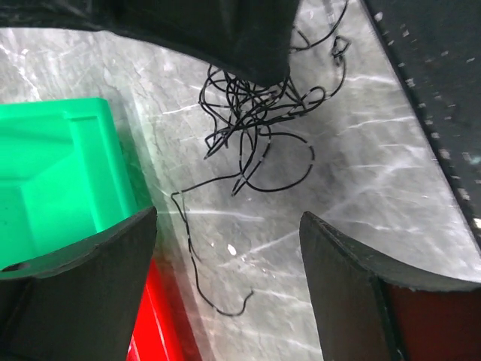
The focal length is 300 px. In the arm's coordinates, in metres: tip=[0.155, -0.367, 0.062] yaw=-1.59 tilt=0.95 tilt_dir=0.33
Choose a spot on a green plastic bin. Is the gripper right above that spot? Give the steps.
Green plastic bin: at (65, 188)
Going straight down, the gripper lands at: (264, 208)
Gap right in the picture ≈ -0.193 m
Gap up in the picture ≈ 0.009 m
Picture right, in the arm's axes = (cos(yaw), sin(yaw)) = (cos(-1.59), sin(-1.59)) = (-0.019, -1.000)
Picture up, in the arm's axes = (-sin(yaw), cos(yaw)) = (1.000, -0.019)
Move = gap right × picture right + gap up × picture up = -0.193 × (-0.019, -1.000) + 0.009 × (1.000, -0.019) = (0.013, 0.193) m
Target = tip + move = (0.155, -0.367) + (0.013, 0.193) = (0.168, -0.174) m
Length of the move = √(0.013² + 0.193²) = 0.193 m
Lined up (within 0.02 m)? 0.193 ≥ 0.02, so no
